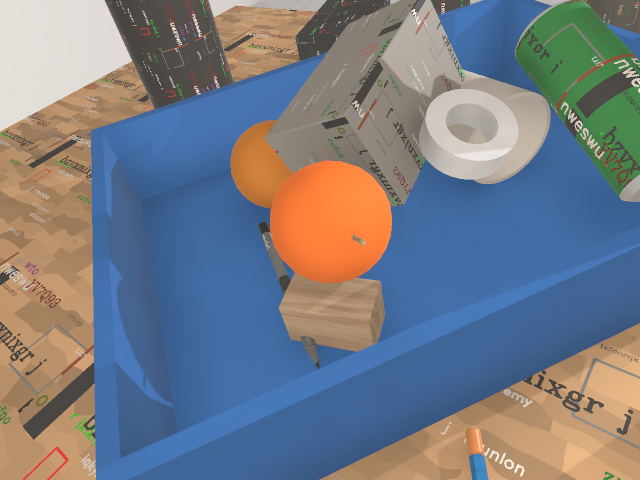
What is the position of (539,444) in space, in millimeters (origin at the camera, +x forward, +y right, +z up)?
(219, 104, -97)

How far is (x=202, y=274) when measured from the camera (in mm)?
338

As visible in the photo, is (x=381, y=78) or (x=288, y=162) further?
(x=288, y=162)

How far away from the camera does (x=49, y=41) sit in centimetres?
260.8

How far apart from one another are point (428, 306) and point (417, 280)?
0.86 inches

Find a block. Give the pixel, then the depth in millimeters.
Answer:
(334, 312), 252 millimeters

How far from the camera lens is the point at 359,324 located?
24.8cm

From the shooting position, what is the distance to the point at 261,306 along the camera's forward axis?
306 millimetres

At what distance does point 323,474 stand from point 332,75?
0.233 m

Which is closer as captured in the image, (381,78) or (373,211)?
(373,211)

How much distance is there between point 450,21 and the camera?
0.427 metres

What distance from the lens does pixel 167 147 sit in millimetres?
401

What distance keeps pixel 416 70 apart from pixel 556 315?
0.175 metres

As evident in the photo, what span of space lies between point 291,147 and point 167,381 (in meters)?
0.160

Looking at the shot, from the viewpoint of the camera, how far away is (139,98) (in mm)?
598

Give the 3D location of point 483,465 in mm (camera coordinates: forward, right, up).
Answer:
(211, 75, -103)

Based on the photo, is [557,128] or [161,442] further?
[557,128]

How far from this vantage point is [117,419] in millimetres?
183
